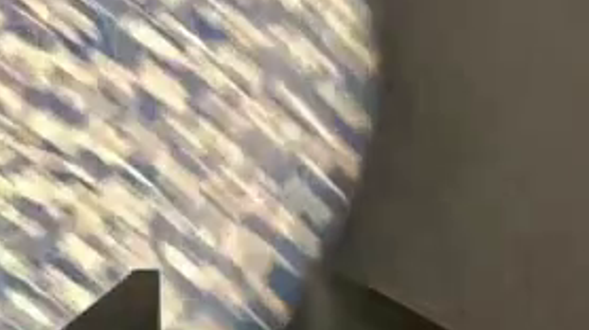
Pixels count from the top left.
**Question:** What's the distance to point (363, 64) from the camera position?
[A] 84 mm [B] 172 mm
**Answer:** B

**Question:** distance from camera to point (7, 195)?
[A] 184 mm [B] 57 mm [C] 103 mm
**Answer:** A

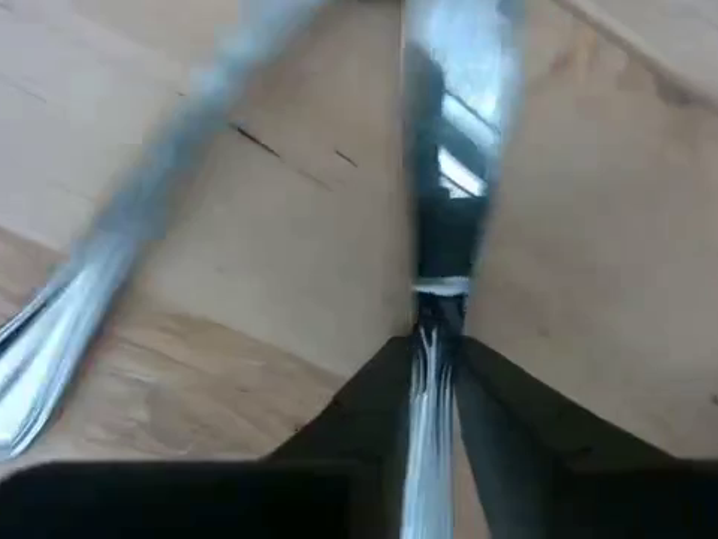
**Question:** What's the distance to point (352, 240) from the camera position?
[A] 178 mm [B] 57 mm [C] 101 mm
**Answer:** C

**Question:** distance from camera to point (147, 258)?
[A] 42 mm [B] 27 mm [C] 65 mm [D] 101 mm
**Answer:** D

